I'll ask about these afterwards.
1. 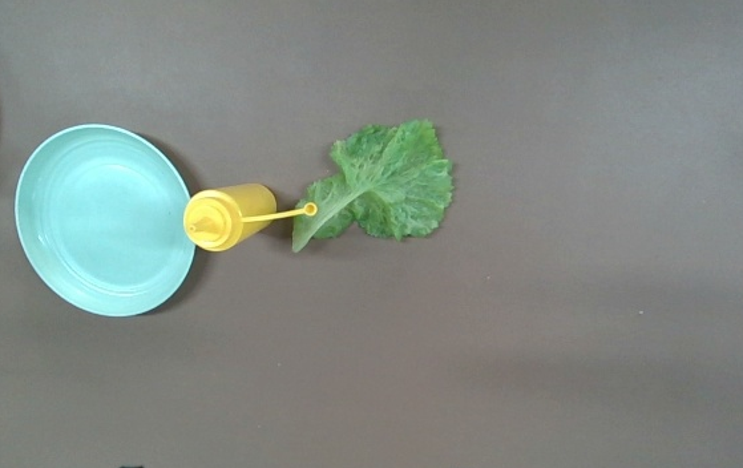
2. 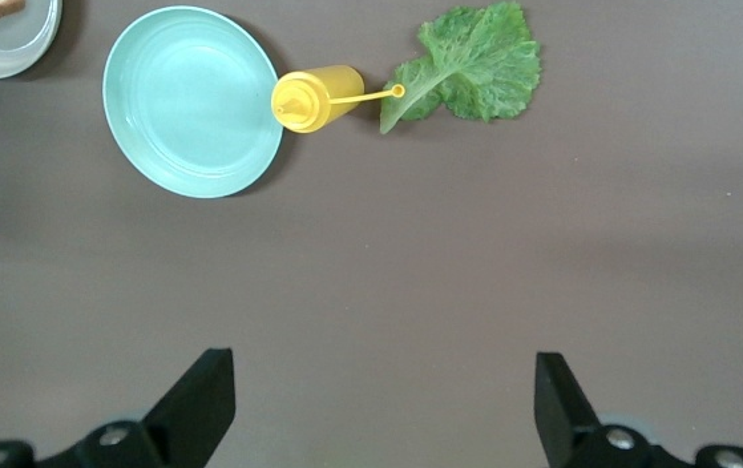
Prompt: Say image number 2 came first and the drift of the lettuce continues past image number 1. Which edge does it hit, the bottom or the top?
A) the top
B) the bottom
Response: B)

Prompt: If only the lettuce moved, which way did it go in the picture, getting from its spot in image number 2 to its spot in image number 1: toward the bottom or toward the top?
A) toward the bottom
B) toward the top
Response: A)

